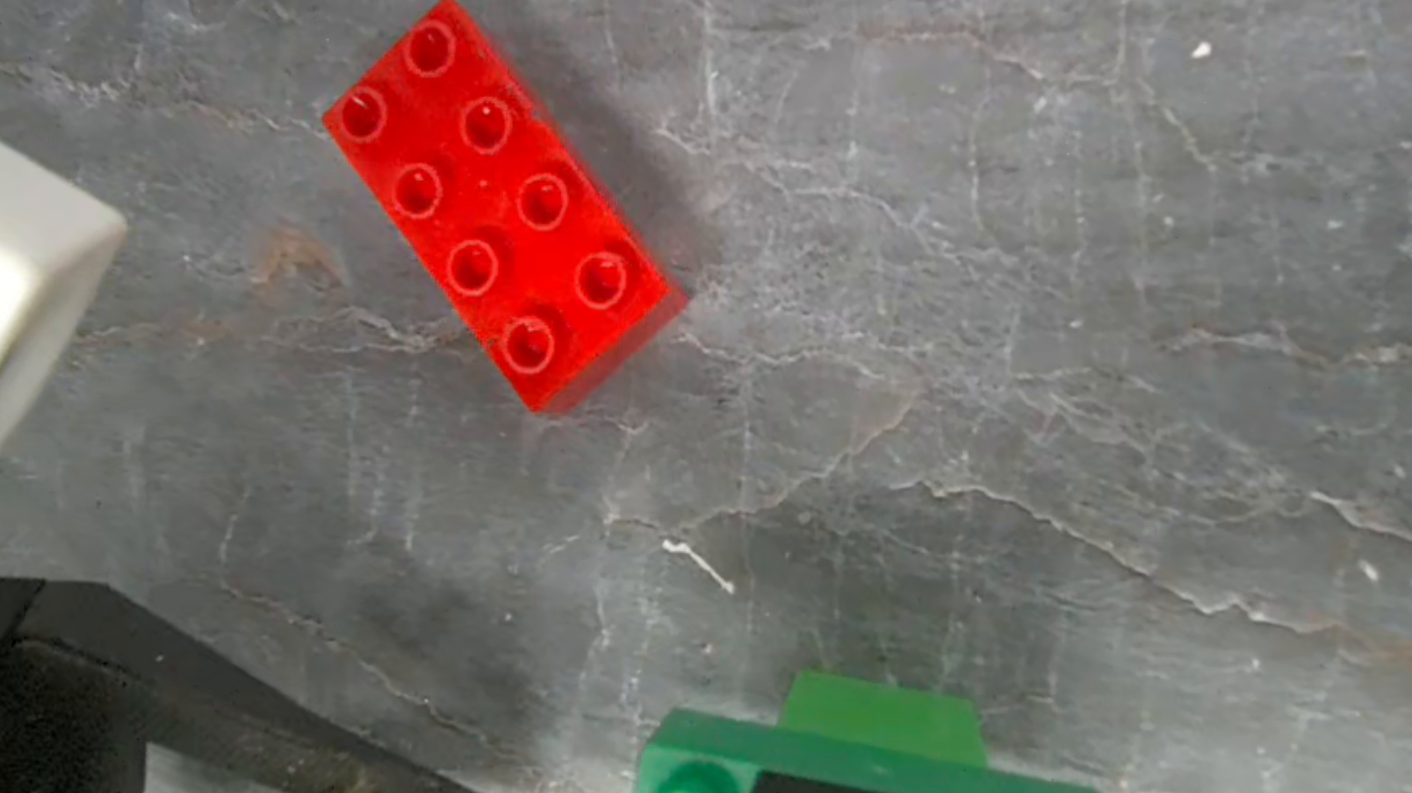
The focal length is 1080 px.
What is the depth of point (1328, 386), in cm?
18.6
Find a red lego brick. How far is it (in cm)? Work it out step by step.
Position in the image: (476, 179)
Opposite edges: (381, 60), (618, 365)
Size in the image = √((618 - 381)² + (365 - 60)²) = 386 px
True size ≈ 6.6 cm
Distance from the camera = focal length · true size / size in the image = 1080 · 6.6 / 386 = 18.5 cm
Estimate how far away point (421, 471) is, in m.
0.211
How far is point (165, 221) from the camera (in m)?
0.219
